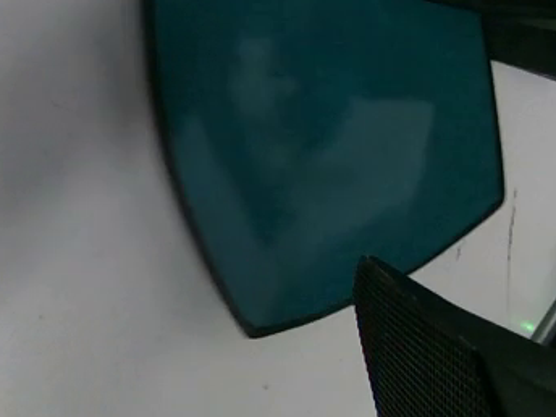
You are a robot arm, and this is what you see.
Input: Tell me the distance from the viewpoint to the point at <537, 375>. [m]
Output: 0.086 meters.
Input: Please tell me whether the point at <501, 58> or the point at <7, 2> is farther from the camera.
Output: The point at <501, 58>.
Input: Work out which of the point at <80, 118> and the point at <518, 138> is closer to the camera.
Output: The point at <80, 118>.
Input: Which one is farther, camera-wise: the point at <503, 369> or the point at <18, 21>?
Output: The point at <18, 21>.
